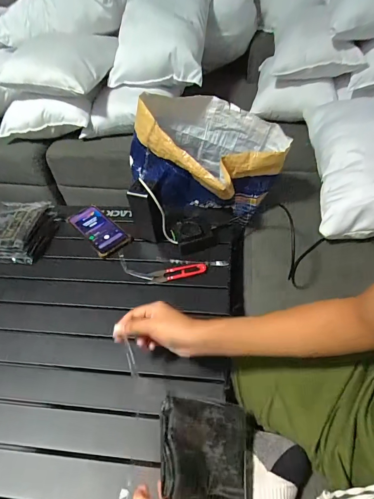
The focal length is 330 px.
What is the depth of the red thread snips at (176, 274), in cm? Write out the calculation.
Edge pixels: (151, 279), (208, 266)
Real size ≈ 11.7 cm
Apparent size = √((208 - 151)² + (279 - 266)²) = 58 px
Distance = focal length × real size / apparent size = 330 × 11.7 / 58 = 66.6 cm
